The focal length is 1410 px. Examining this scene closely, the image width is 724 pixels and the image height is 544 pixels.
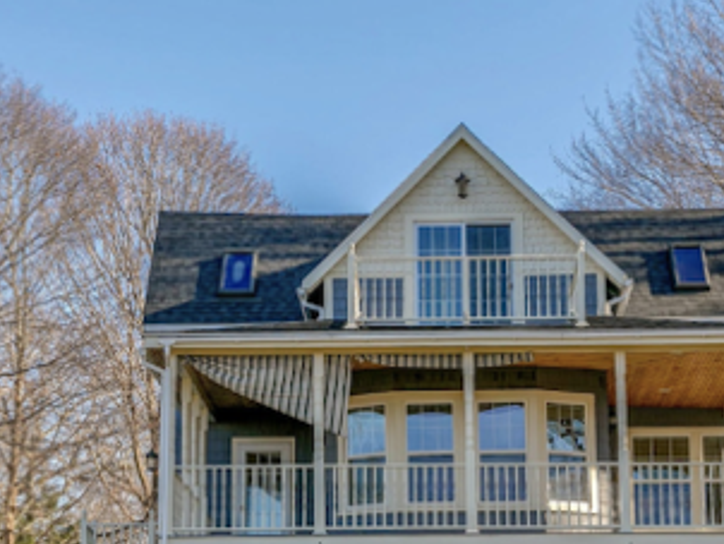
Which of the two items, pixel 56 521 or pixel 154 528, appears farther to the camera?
pixel 56 521

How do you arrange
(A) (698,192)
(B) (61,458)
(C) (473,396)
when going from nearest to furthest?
1. (C) (473,396)
2. (A) (698,192)
3. (B) (61,458)

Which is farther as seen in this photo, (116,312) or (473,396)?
(116,312)

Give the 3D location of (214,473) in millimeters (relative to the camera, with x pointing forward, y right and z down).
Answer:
(20834, -2201, 3006)

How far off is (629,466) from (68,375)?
61.7 ft

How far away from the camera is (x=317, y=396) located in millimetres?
18486

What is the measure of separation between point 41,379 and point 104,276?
2.89 m

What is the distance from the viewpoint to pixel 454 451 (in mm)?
19659

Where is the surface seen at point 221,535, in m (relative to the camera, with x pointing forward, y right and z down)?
(18.17, -1.83, 3.44)

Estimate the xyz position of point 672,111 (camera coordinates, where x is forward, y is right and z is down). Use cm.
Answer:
(2935, 636, -327)

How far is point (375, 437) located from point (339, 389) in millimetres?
1742

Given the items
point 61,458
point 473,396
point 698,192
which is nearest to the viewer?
point 473,396

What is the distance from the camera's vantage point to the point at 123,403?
109ft

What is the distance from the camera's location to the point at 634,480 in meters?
18.2

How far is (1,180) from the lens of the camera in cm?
3294

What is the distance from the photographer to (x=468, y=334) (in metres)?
18.2

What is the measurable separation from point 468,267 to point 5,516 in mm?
17296

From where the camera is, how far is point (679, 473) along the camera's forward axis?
2149 centimetres

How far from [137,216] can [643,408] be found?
1602 centimetres

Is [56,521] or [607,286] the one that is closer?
[607,286]

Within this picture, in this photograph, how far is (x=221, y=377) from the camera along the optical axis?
1868 centimetres

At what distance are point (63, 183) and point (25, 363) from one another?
4.38 m

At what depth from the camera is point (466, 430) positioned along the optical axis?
60.9 feet
